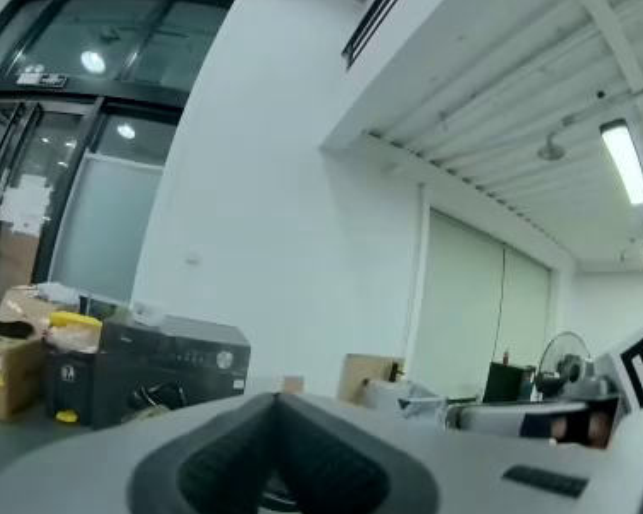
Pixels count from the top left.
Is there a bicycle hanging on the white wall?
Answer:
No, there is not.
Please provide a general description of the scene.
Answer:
The photo shows an indoor workspace with high white walls, a ribbed white ceiling and dark-framed glass on the left. A dark front-loading appliance stands among boxes and a bin on the left, while a fan and cluttered work surfaces appear on the right. Dark gripper fingers are visible at the bottom of the view.
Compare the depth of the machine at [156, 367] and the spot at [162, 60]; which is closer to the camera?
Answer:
The machine at [156, 367]
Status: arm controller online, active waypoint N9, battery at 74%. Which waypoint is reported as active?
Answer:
Waypoint N9.
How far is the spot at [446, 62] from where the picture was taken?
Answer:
1.41 m
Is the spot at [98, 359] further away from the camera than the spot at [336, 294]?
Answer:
No
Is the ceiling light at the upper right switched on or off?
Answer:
The ceiling light is switched on.
